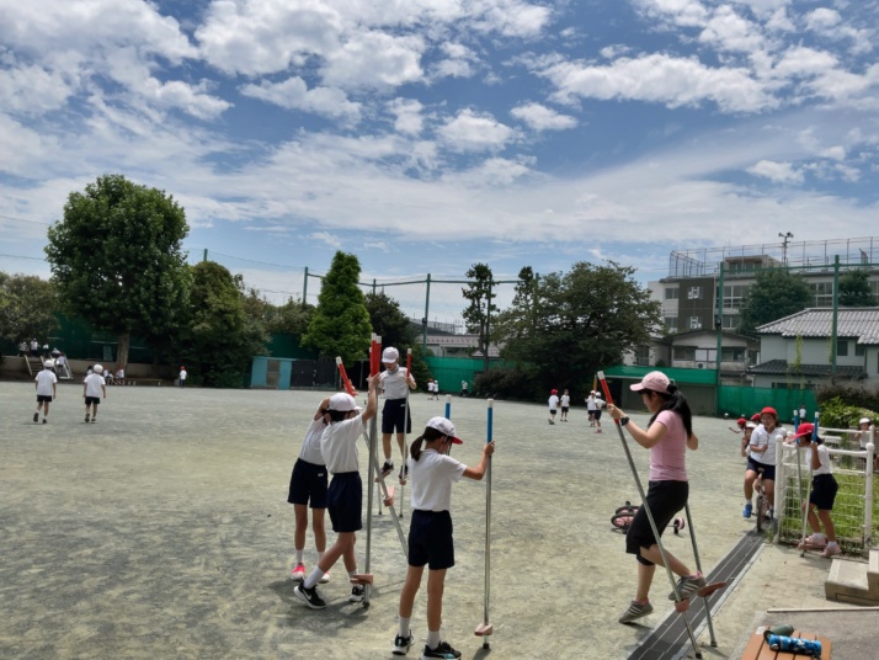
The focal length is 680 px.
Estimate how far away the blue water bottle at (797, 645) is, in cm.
449.2
